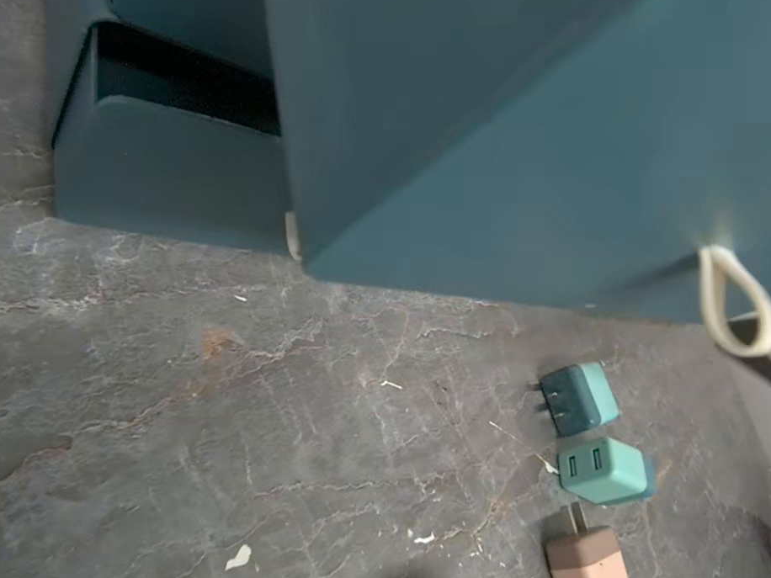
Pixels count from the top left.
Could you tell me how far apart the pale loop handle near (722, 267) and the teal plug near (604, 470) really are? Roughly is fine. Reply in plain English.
About 25 centimetres.

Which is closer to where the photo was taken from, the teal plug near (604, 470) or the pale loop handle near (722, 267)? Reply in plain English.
The pale loop handle, I think.

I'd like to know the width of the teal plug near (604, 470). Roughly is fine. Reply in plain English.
6 centimetres wide.

